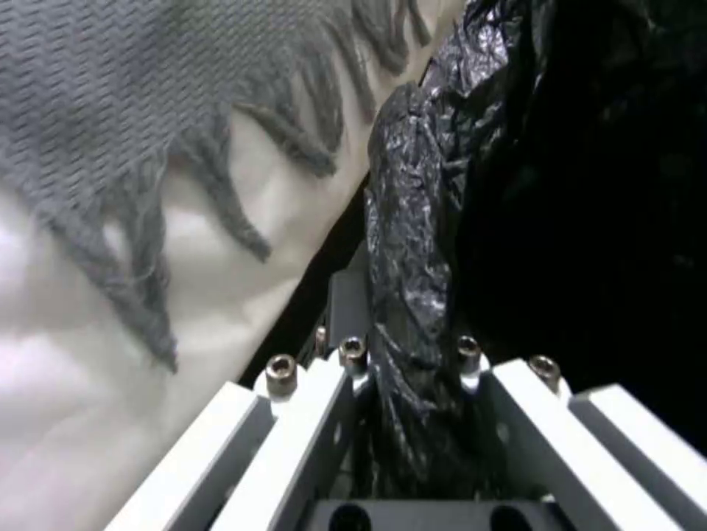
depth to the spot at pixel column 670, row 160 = 0.162 m
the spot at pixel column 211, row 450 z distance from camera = 0.071 m
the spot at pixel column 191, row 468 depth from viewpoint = 0.067 m
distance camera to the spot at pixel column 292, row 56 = 0.307 m
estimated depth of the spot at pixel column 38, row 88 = 0.192 m
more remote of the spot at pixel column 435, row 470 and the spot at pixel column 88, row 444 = the spot at pixel column 88, row 444
